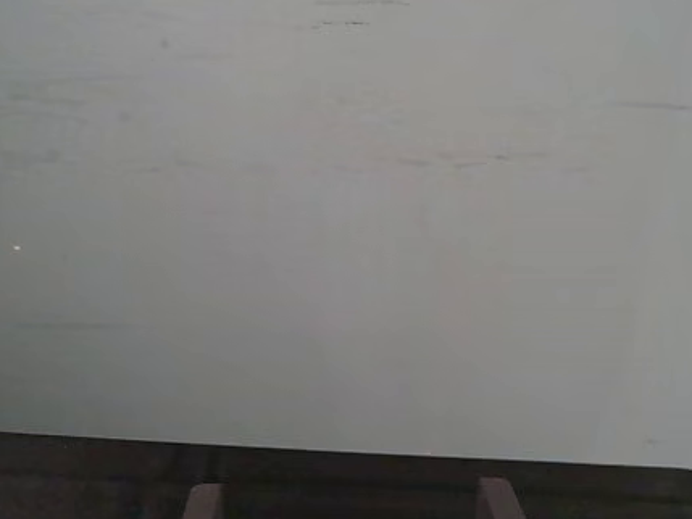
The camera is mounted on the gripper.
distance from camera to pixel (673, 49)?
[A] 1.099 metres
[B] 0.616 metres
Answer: B
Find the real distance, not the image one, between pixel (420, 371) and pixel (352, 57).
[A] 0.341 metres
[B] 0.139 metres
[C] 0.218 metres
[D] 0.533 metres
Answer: A
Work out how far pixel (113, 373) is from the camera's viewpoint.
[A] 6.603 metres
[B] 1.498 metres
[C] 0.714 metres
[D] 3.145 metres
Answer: C
